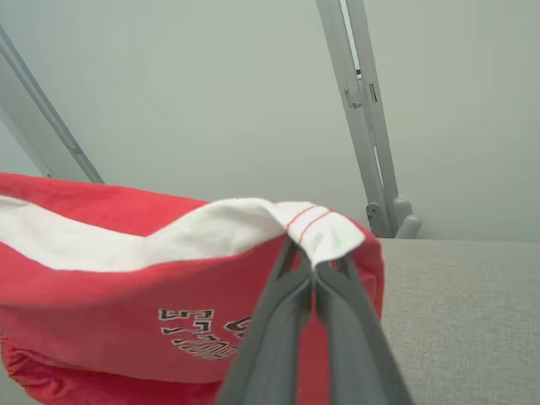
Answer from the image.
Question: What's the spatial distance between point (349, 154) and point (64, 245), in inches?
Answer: 24.0

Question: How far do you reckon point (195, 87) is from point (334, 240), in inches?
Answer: 31.6

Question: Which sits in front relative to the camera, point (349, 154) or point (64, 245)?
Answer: point (64, 245)

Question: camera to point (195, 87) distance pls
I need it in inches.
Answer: 32.2

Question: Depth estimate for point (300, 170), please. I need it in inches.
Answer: 31.7

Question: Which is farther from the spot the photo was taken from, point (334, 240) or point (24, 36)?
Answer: point (24, 36)

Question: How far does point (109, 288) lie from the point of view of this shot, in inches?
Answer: 6.2

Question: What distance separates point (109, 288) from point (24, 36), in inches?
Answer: 46.5

